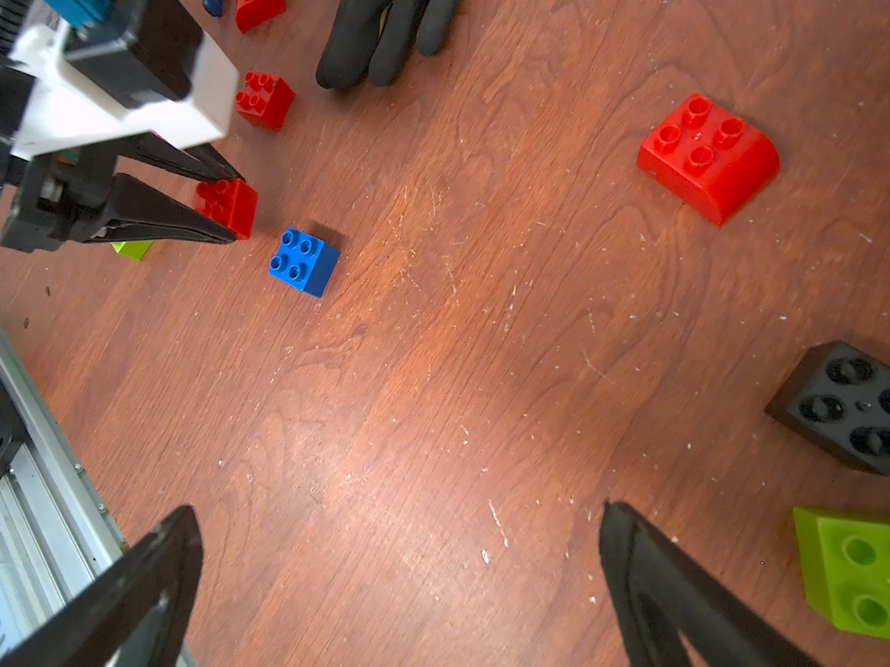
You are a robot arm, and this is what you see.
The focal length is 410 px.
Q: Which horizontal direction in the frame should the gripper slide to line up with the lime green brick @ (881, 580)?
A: Right
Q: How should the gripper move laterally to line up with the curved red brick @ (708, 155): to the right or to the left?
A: Right
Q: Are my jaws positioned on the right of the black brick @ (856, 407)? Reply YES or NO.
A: NO
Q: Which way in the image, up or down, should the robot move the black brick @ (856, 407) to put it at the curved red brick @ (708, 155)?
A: Up
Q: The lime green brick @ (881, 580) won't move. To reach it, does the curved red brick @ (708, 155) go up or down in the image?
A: Down
